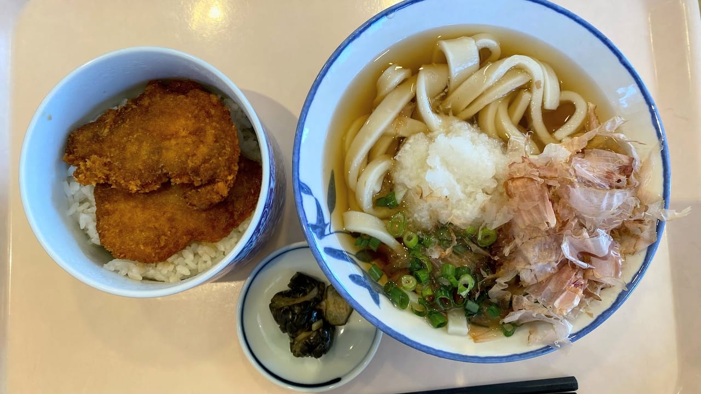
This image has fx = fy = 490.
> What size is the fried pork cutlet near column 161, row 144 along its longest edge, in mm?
89
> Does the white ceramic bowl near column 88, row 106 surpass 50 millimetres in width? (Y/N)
Y
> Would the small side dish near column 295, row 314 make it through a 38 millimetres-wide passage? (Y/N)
N
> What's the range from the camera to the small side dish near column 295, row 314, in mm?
286
